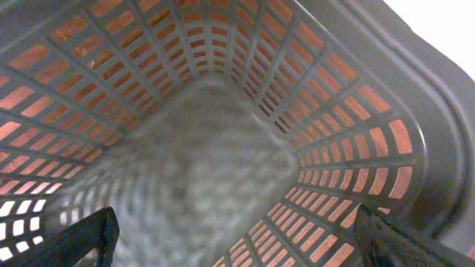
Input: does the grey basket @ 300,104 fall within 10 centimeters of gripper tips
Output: no
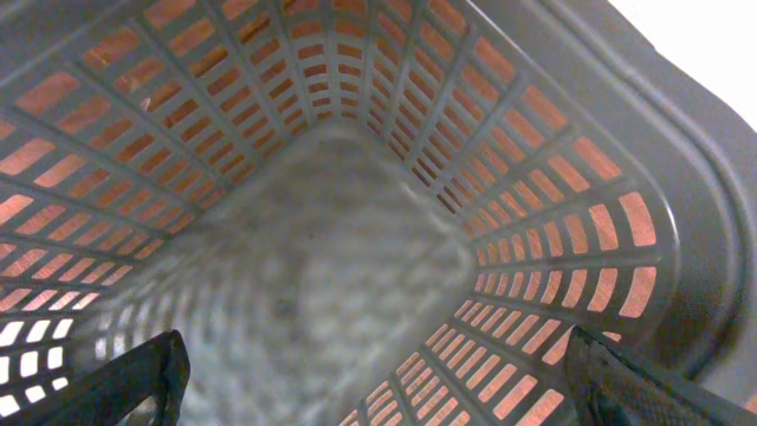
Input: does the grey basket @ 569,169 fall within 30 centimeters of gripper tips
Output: yes
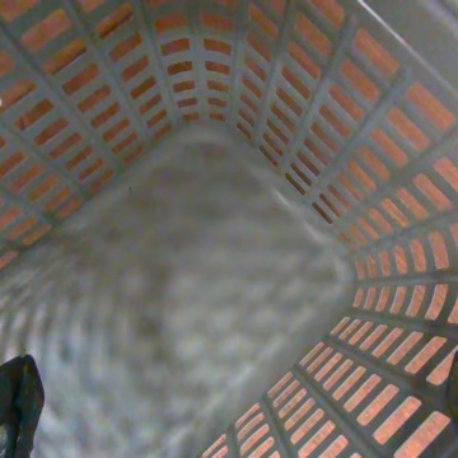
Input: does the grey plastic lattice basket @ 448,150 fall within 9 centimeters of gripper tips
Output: no
